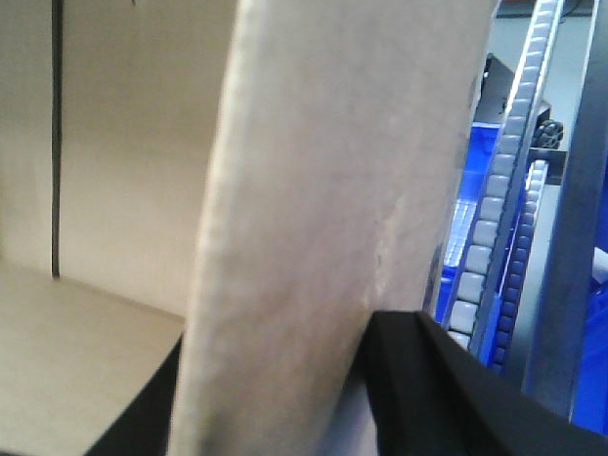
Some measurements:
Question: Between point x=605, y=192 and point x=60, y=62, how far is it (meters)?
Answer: 0.535 m

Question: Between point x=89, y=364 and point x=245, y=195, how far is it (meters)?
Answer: 0.275 m

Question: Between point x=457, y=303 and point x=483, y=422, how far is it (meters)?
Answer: 0.487 m

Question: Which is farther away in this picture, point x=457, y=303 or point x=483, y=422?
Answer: Point x=457, y=303

